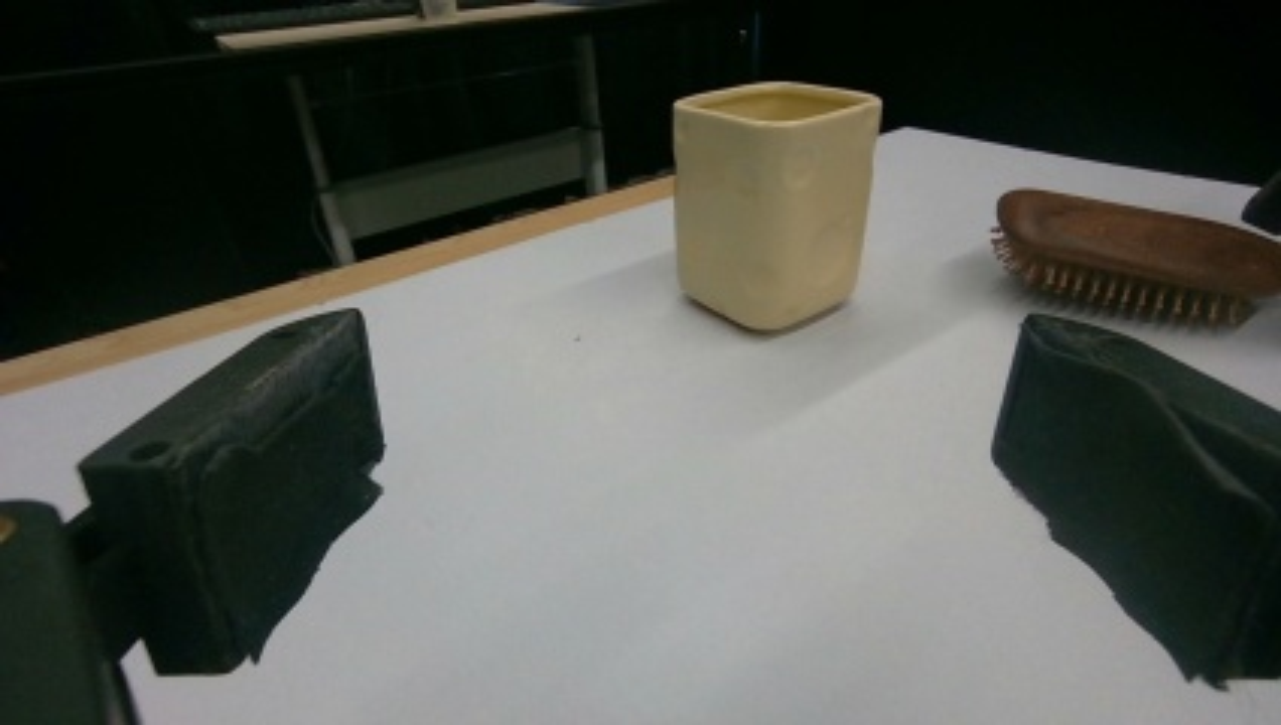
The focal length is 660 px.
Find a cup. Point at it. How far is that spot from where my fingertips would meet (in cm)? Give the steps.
Where the fingertips would meet: pixel (698, 374), depth ≈ 11.2 cm
Cup: pixel (771, 140), depth ≈ 28.7 cm
Ahead = object depth - fingertip depth = 28.7 - 11.2 = 17.5 cm
Right of the fingertips ≈ 4.8 cm
Down from the fingertips ≈ -10.0 cm
Distance = sqrt(ahead^2 + right^2 + down^2) = sqrt(17.5^2 + 4.8^2 + (-10.0)^2) = 20.7 cm
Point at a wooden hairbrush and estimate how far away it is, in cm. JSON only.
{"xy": [1146, 264], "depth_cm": 32.6}
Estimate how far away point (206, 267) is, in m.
1.474
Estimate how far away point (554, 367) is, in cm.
33.4
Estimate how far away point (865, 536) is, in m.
0.231
